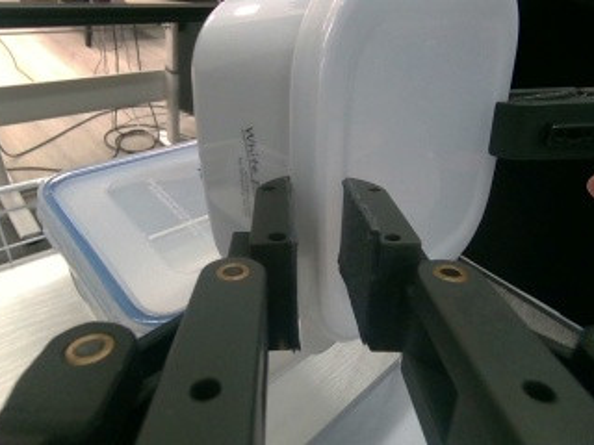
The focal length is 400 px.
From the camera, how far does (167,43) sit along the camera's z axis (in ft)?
5.719

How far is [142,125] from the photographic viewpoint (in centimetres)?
212.6

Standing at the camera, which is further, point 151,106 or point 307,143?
point 151,106

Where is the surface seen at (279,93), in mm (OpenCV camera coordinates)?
(-5, -38, 120)

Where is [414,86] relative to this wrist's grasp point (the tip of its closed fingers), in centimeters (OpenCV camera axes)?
(3.7, -5.5, 4.5)

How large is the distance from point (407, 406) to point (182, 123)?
197.2cm

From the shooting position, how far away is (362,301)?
0.292ft

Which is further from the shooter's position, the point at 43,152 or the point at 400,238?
the point at 43,152

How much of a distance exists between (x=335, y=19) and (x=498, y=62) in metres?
0.109

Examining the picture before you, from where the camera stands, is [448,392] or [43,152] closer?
[448,392]

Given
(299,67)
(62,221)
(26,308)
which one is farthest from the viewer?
(26,308)

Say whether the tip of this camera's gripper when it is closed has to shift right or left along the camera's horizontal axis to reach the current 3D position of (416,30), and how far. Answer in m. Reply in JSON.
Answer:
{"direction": "right", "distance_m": 0.034}

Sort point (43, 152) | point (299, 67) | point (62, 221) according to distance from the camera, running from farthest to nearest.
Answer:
point (43, 152) > point (62, 221) > point (299, 67)

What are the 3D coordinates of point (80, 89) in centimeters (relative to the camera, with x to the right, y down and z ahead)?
(-83.7, -51.4, 154.0)

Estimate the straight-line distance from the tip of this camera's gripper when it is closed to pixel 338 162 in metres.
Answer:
0.021

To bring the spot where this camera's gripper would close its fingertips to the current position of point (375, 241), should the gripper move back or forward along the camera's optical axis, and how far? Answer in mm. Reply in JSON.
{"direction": "back", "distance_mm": 27}

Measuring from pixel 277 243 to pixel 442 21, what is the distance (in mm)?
118

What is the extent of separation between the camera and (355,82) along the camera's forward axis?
12.1cm

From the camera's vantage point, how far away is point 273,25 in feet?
0.392

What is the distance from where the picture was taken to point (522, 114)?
6.83 inches

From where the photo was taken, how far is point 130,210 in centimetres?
19.4

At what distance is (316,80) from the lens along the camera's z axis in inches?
4.12

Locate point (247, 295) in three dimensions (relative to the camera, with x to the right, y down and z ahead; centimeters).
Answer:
(-0.8, 1.2, 6.8)

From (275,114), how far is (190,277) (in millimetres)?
82

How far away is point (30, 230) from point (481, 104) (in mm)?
1548

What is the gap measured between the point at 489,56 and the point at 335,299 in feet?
0.405

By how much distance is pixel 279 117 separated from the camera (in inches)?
4.83
